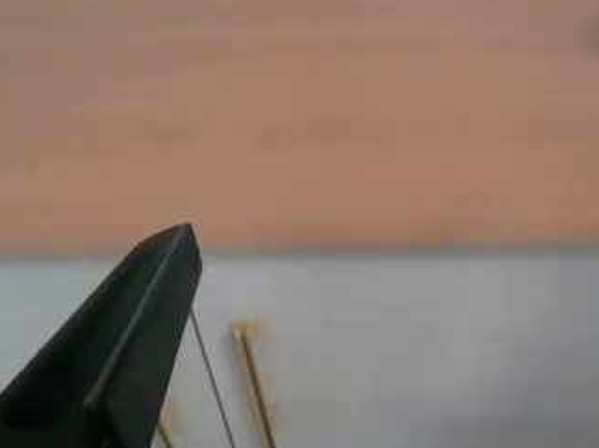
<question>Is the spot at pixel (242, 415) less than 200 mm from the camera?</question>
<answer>No</answer>
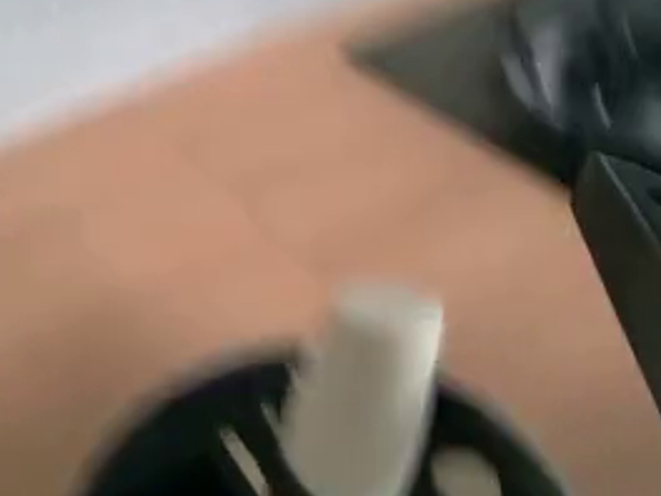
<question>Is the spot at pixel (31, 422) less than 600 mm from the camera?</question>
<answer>Yes</answer>
